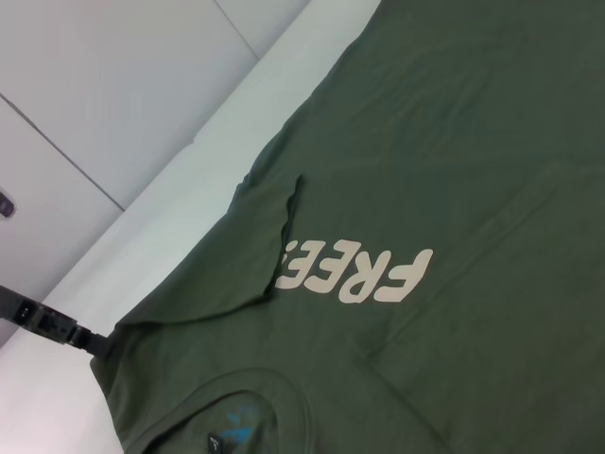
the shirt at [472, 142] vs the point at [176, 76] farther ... point at [176, 76]
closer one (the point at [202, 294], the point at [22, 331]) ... point at [202, 294]
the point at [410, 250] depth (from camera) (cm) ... 41.1
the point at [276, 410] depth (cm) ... 37.7
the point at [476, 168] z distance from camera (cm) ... 43.1
